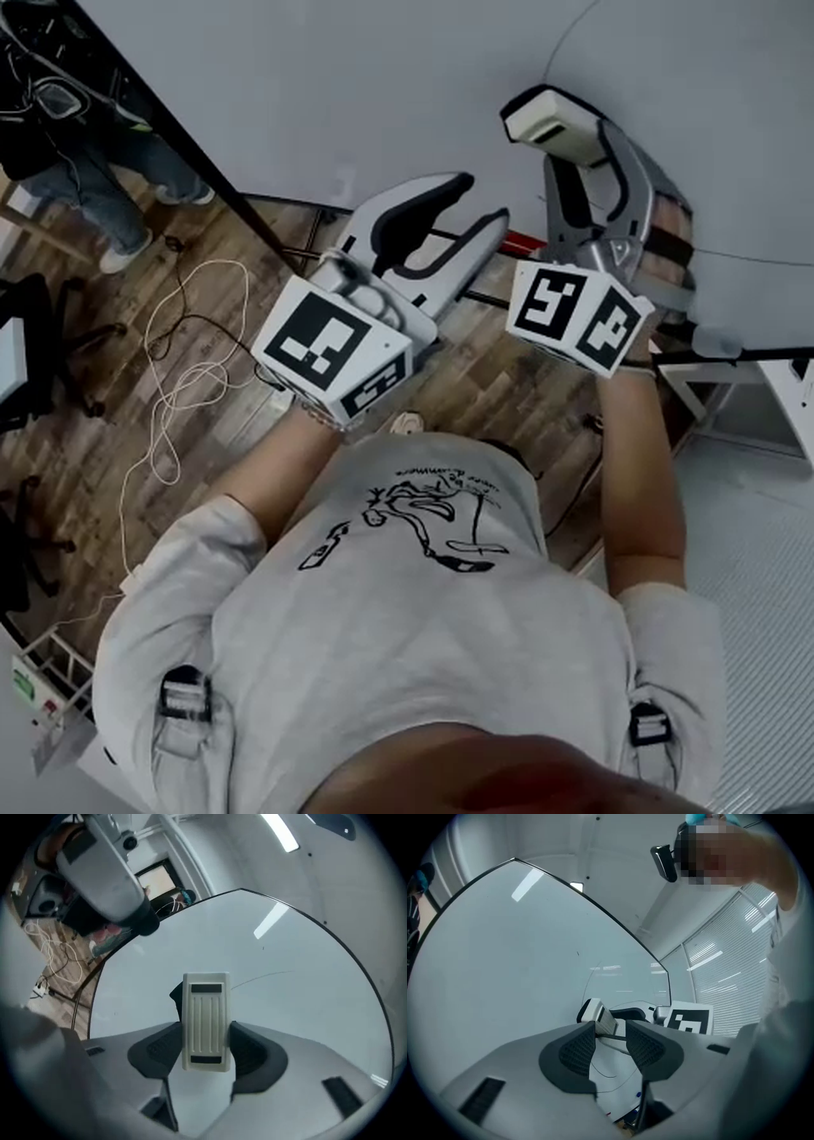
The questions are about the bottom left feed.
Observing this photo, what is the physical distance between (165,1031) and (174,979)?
13.4 centimetres

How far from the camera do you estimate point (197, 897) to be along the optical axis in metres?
1.69

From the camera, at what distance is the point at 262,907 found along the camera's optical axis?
0.27 metres

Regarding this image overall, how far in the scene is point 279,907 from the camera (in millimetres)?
248

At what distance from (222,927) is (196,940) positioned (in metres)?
0.09

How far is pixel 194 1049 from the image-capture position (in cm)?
8.3

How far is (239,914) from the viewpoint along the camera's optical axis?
0.870 feet

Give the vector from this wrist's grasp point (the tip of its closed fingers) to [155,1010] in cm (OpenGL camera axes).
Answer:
(-8.9, -1.4, -6.0)

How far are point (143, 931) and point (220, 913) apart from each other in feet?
0.99

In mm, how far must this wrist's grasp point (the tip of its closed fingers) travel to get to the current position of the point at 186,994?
37

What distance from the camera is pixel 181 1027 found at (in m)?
0.09

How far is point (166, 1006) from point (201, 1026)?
10.0cm

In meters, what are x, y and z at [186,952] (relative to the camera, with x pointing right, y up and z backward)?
(-0.047, 0.056, -0.228)

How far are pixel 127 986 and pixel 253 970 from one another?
31.2 cm

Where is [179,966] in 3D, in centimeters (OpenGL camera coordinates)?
(-5.7, 2.0, -20.8)

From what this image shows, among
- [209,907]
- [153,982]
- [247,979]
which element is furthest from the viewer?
[209,907]

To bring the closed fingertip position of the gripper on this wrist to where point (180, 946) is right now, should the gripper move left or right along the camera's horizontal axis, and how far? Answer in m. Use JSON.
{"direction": "left", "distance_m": 0.059}

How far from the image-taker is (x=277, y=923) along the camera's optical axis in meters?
0.21

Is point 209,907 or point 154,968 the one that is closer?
point 154,968

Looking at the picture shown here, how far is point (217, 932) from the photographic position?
24.0 cm

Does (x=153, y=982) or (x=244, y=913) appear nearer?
(x=153, y=982)

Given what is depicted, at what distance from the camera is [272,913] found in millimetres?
237

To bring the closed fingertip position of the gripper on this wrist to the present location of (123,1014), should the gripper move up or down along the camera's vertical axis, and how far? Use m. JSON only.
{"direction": "down", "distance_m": 0.042}

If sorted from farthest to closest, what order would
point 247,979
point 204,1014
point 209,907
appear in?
point 209,907
point 247,979
point 204,1014

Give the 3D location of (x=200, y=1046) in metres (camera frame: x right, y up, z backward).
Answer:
(-0.005, -0.071, -0.084)

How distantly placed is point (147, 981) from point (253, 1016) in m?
0.23

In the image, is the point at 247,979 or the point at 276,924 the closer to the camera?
the point at 247,979
